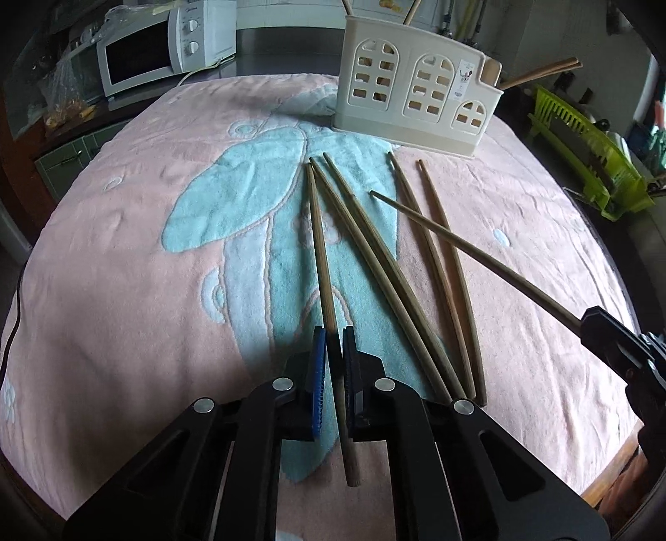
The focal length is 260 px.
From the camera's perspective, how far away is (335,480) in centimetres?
9.5

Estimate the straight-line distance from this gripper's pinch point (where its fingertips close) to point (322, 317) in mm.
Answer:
15

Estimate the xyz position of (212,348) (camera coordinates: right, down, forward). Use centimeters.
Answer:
(-6.8, 4.4, 12.5)

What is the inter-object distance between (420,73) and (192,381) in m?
0.321

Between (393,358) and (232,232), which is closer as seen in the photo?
(393,358)

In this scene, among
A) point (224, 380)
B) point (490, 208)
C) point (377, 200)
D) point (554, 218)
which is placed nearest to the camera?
point (224, 380)

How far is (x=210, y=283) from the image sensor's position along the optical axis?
0.147 metres

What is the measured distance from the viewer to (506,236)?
0.208m

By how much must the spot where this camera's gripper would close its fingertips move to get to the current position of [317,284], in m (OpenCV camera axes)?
(-0.011, -0.026, 0.028)

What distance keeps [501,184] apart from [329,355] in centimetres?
29.0

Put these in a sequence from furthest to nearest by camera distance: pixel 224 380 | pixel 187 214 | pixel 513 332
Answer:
pixel 187 214 > pixel 513 332 > pixel 224 380

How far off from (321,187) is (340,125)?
0.379 ft

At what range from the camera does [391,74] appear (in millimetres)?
204

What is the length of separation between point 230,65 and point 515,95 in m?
1.060

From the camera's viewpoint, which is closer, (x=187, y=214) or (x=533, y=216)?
(x=187, y=214)

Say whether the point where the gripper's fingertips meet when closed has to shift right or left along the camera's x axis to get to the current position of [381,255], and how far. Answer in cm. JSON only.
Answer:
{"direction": "right", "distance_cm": 3.1}

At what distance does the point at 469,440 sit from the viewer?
0.050m

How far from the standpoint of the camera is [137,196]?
180 mm

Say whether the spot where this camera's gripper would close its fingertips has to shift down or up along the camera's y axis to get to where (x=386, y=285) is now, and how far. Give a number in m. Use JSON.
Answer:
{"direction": "up", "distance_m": 0.024}

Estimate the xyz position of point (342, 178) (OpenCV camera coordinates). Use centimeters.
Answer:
(0.6, -7.8, 21.2)

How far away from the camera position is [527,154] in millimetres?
371

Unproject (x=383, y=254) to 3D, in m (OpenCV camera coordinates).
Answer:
(0.032, -0.009, 0.170)

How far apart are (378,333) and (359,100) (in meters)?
0.239

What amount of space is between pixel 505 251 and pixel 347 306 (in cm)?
15.7

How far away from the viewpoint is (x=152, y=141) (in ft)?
0.778

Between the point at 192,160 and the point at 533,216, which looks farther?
the point at 533,216

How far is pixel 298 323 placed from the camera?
5.60 inches
